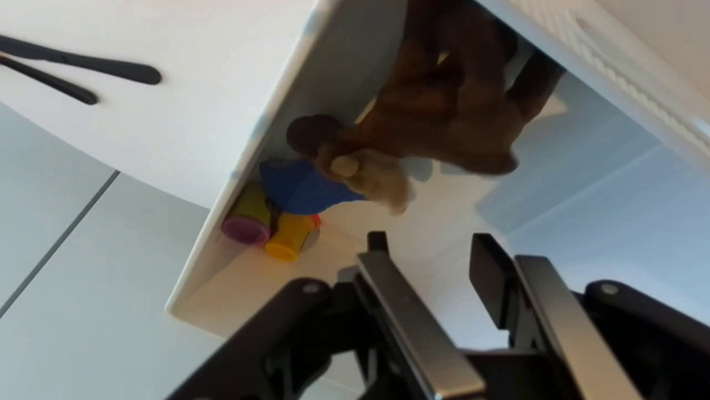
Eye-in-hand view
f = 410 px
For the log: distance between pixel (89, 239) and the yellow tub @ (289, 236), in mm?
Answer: 478 mm.
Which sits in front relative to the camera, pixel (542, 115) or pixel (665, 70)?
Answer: Pixel (665, 70).
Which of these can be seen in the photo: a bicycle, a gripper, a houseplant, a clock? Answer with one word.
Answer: Gripper
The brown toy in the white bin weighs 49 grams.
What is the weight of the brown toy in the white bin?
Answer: The brown toy weighs 49 grams.
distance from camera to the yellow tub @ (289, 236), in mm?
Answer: 457 mm.
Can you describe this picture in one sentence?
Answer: A gripper hovers over an open white bin or drawer holding a brown plush-looking toy, a blue item and two small colourful tubs, with dark-handled utensils on a white surface beside it.
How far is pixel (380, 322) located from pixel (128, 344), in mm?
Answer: 689 mm.
